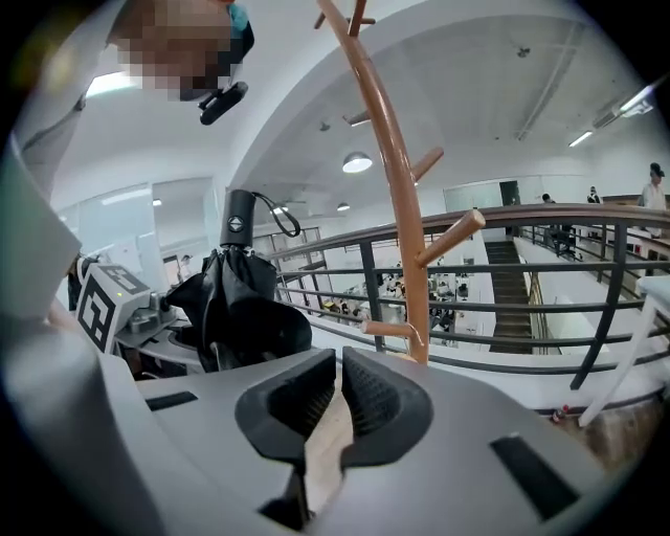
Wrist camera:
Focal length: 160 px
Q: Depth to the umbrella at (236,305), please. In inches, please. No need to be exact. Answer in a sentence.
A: As far as I can tell, the umbrella at (236,305) is 4 inches from the camera.
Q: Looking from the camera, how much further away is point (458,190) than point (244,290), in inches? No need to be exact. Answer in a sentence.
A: Seen from the camera, point (458,190) lies further off than point (244,290) by about 190 inches.
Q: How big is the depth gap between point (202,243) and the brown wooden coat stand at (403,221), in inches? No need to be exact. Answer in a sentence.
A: Subtracting the depth of the brown wooden coat stand at (403,221) from that of point (202,243) gives 140 inches.
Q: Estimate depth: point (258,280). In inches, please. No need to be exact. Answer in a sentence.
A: Point (258,280) sits 5 inches from the camera.
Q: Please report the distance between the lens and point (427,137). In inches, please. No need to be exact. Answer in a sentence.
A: In camera coordinates, point (427,137) has a depth of 137 inches.
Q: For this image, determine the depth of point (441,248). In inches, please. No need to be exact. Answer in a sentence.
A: Point (441,248) is at a depth of 6 inches.
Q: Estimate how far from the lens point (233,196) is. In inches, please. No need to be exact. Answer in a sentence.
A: Point (233,196) is at a depth of 6 inches.
